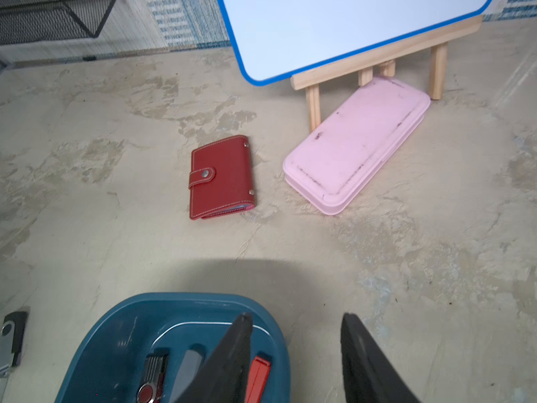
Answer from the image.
1. Need to align with the storage box near (336, 160): what's my horizontal and vertical correction, in mm? No need to be exact.
Jog 45 mm right and 8 mm up.
2. Report the distance the storage box near (336, 160) lies ahead of the fingertips along the gripper's heading. [mm] No need to be exact.
Around 194 mm forward.
